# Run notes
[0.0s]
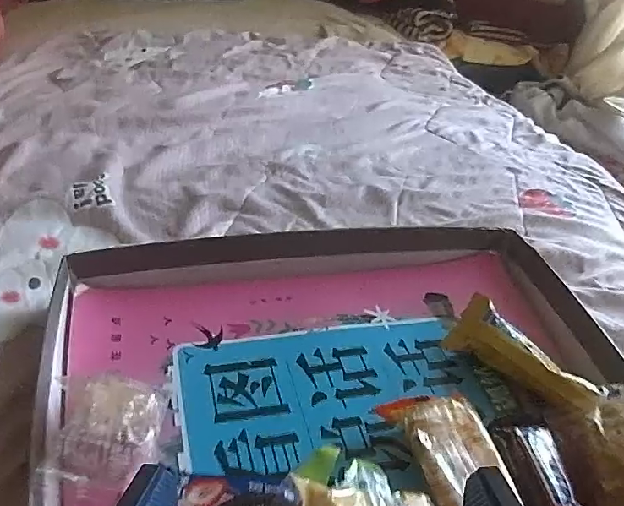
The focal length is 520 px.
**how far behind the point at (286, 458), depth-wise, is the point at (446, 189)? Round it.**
26 cm

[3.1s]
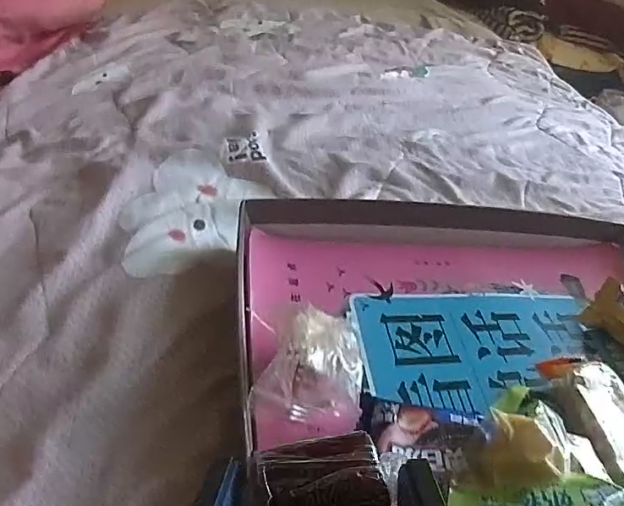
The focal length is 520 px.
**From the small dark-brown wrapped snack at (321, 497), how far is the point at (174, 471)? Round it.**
12 cm

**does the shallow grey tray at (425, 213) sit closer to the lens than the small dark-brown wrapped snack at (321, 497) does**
Nope

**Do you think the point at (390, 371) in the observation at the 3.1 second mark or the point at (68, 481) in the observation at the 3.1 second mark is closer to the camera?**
The point at (68, 481) in the observation at the 3.1 second mark

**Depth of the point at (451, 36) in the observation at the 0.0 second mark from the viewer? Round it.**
155 cm

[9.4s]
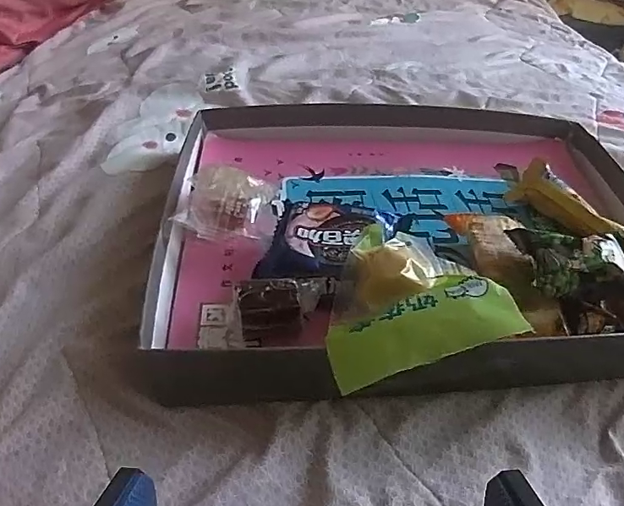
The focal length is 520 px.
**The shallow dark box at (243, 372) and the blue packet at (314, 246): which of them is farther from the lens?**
The blue packet

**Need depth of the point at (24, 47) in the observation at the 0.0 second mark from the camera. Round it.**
78 cm

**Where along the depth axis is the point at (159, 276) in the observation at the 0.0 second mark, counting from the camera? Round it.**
30 cm

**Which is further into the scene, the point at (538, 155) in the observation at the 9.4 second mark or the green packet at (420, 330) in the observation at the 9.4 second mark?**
The point at (538, 155) in the observation at the 9.4 second mark

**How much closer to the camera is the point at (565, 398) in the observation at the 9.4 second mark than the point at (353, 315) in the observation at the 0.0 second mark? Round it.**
8 cm

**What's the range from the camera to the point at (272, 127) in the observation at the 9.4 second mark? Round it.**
38 cm

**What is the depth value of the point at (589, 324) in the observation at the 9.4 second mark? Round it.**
22 cm

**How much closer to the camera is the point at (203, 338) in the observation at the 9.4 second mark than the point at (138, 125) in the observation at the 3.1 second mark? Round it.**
20 cm

